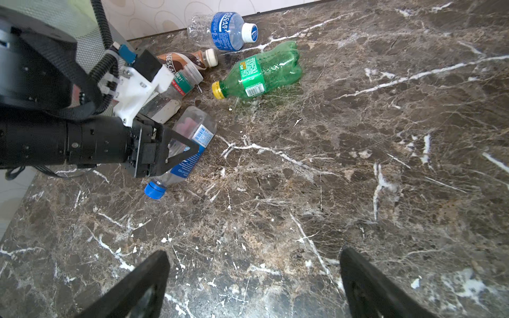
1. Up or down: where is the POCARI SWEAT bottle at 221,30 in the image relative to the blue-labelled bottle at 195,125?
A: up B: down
A
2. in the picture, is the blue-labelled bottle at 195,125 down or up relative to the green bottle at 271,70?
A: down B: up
A
